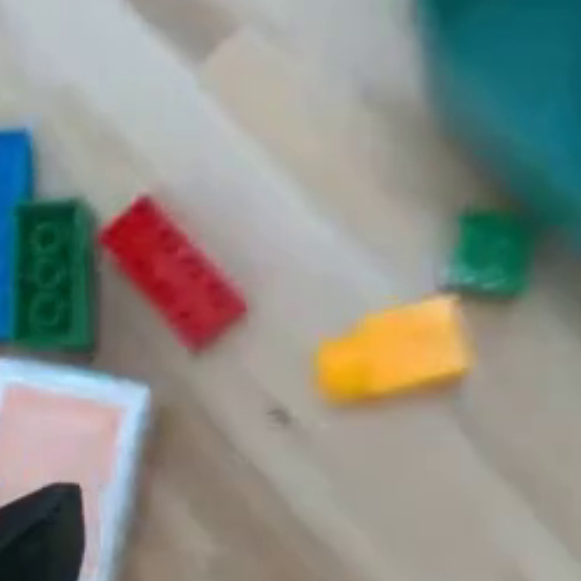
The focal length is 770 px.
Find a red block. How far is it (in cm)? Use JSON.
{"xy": [169, 268], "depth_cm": 32.2}
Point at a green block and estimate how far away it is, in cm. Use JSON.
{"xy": [488, 249], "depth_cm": 30.4}
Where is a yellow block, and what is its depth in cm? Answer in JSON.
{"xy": [392, 347], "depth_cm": 29.4}
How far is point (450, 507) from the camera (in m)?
0.314
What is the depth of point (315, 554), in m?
0.319
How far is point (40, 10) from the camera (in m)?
0.365
